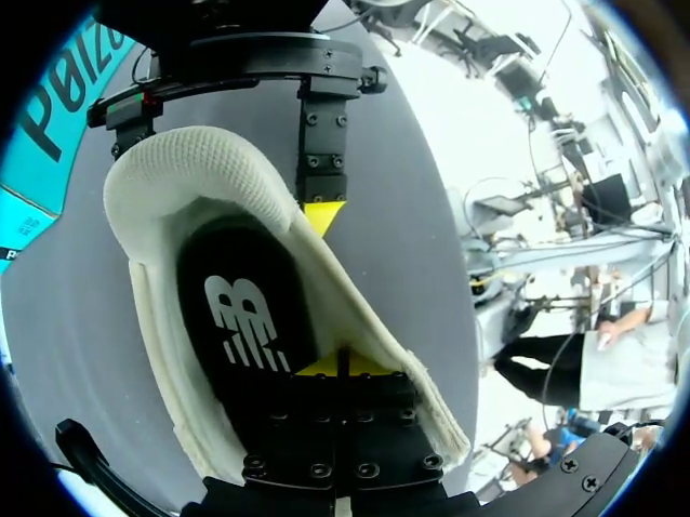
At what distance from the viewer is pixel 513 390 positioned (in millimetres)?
1285

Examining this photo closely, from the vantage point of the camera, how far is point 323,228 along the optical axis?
11.6 centimetres

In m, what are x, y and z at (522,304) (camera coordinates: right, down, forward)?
(0.831, 0.208, 0.814)

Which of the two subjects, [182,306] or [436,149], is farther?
[436,149]

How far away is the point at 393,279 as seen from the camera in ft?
0.57

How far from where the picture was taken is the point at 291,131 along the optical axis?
16.3cm

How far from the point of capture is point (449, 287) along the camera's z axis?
192 millimetres

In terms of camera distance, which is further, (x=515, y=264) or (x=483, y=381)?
(x=483, y=381)

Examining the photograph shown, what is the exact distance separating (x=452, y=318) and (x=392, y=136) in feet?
0.60

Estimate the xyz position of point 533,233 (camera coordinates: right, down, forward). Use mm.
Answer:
(1683, -243, 1519)

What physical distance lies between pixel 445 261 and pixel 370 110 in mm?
164

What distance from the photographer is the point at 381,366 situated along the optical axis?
0.329 ft

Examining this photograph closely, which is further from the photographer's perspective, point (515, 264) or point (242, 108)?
point (515, 264)

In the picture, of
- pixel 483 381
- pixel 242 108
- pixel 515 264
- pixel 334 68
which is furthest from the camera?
pixel 483 381

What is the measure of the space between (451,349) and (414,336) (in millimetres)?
49

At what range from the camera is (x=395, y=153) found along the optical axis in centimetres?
19.4

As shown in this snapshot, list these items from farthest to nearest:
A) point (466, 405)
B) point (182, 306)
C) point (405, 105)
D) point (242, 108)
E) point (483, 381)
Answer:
point (483, 381), point (405, 105), point (466, 405), point (242, 108), point (182, 306)

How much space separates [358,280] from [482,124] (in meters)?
2.38

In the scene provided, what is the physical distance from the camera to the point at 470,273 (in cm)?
93.9

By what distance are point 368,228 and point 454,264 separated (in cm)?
9.4

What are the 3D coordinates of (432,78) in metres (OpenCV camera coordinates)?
(0.788, -1.659, 1.493)

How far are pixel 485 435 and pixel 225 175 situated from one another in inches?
83.40

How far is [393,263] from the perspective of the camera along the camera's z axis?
0.17m
